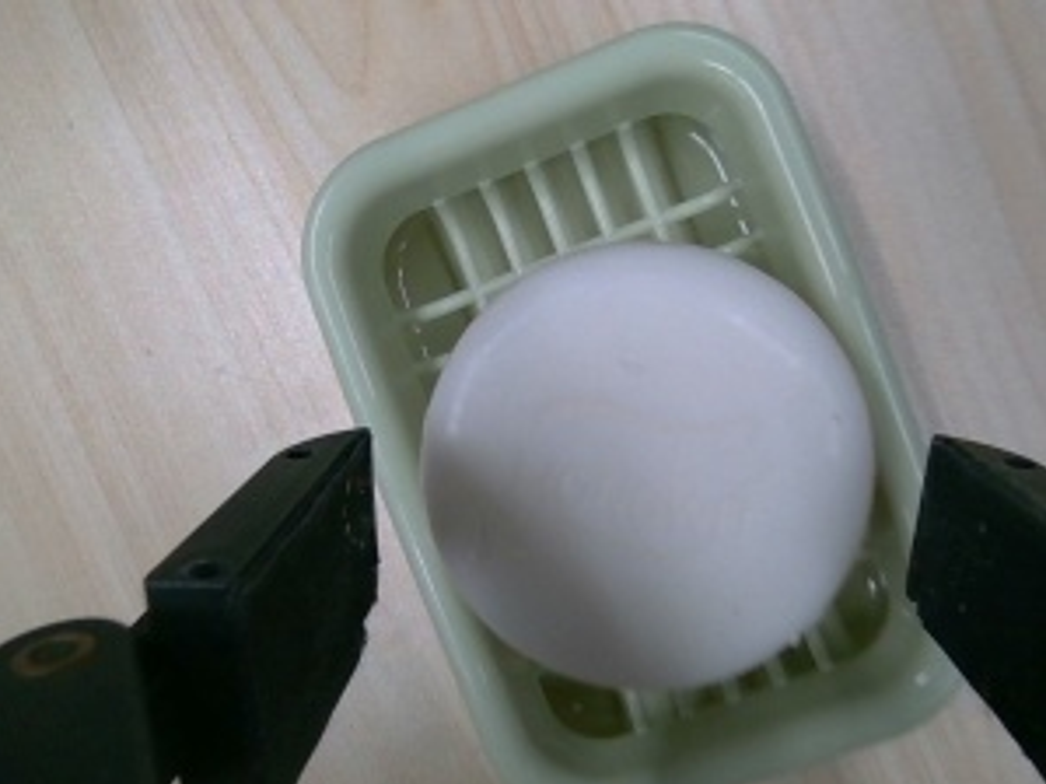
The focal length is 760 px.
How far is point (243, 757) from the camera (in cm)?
6.6
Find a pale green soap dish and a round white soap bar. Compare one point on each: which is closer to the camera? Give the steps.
Pale green soap dish: at (355, 264), depth ≈ 12.6 cm
Round white soap bar: at (645, 460), depth ≈ 10.2 cm
Compare the depths: 10.2 < 12.6
Closer to the camera: round white soap bar
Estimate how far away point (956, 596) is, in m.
0.087
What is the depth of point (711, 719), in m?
0.133
